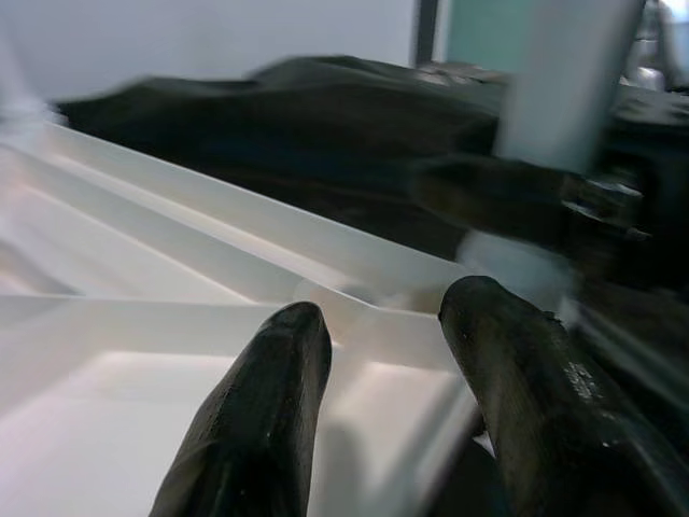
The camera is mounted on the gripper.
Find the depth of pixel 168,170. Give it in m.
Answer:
0.280 m
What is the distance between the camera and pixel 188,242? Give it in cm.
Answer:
24.8 cm
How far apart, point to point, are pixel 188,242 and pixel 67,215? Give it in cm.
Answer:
11.5 cm
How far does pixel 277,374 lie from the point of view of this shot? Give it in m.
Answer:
0.069 m
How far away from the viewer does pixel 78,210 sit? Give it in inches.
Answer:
11.9 in
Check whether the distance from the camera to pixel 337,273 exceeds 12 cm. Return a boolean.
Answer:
True
